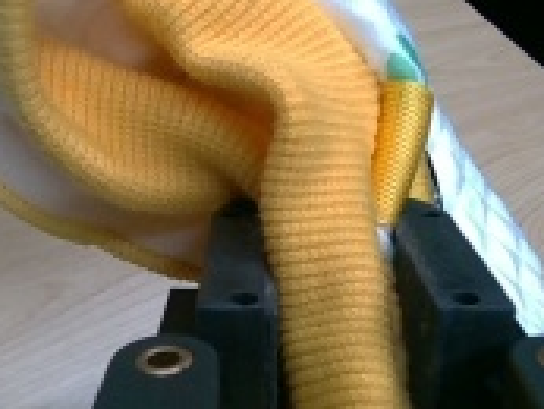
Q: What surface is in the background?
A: It is a light surface with a wood-grain look.
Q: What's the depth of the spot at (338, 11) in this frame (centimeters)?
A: 10.2 cm
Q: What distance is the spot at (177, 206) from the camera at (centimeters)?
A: 10.3 cm
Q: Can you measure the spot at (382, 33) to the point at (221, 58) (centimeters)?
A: 2.6 cm
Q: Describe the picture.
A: A close-up shows ribbed yellow-orange fabric between two black gripper jaws, with a white quilted material and a light wood-grain surface behind.
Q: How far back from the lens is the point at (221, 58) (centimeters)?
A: 9.1 cm
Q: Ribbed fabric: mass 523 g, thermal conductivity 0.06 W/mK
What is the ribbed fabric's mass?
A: The ribbed fabric's mass is 523 g.
